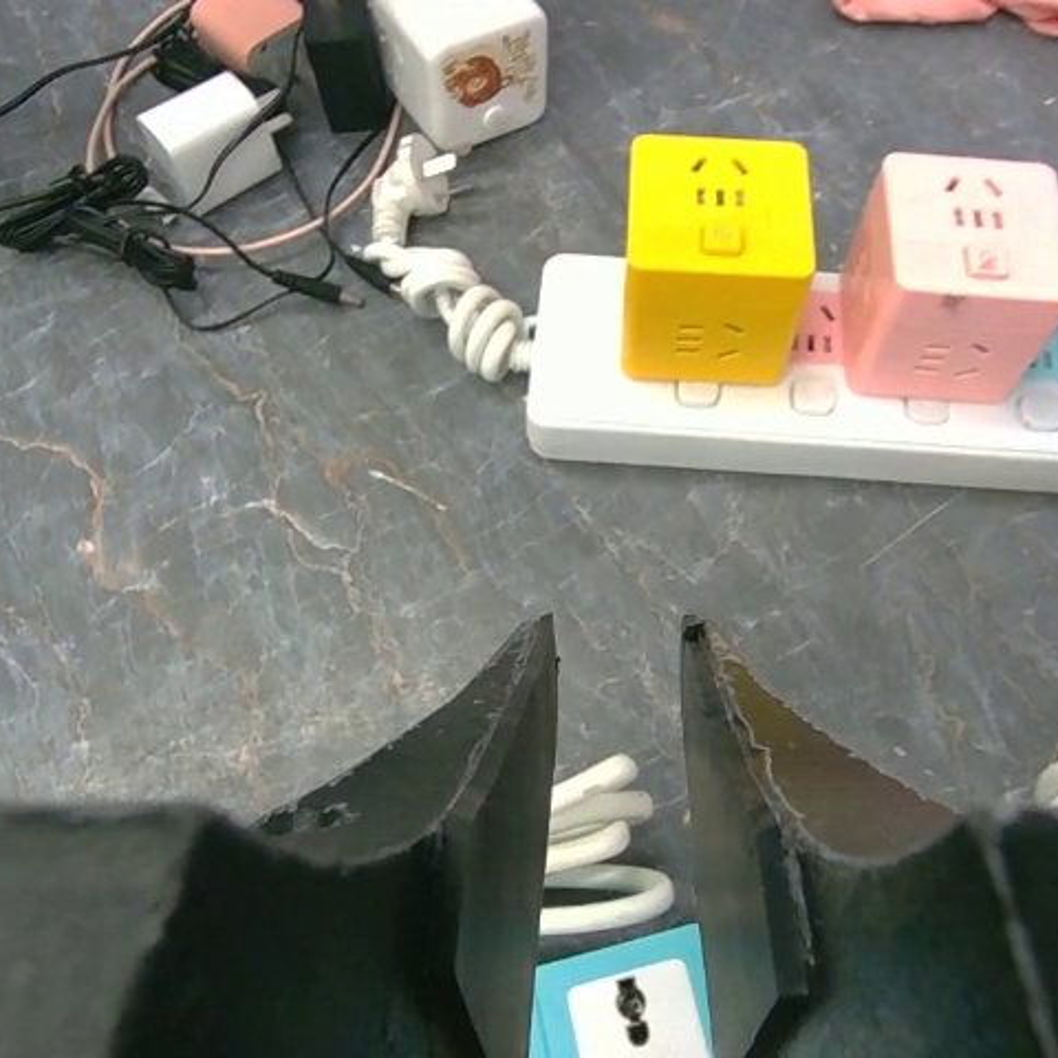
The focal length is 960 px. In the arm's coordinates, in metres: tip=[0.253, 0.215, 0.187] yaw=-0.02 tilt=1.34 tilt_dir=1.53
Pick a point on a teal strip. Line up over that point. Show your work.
Teal strip: pixel (633, 1015)
Going straight down, the gripper lands at: (592, 786)
Error right in the picture ≈ 0.013 m
Error up in the picture ≈ -0.056 m
Picture right, in the arm's axes = (cos(yaw), sin(yaw)) = (cos(-0.02), sin(-0.02)) = (1.000, -0.020)
Picture up, in the arm's axes = (-sin(yaw), cos(yaw)) = (0.020, 1.000)
Move = error right × picture right + error up × picture up = 0.013 × (1.000, -0.020) + (-0.056) × (0.020, 1.000) = (0.012, -0.056) m
Goal = tip + move = (0.253, 0.215) + (0.012, -0.056) = (0.265, 0.159) m
Distance to move = √(0.012² + (-0.056)²) = 0.057 m
Lined up to begin with (within 0.02 m)? 0.057 ≥ 0.02, so no
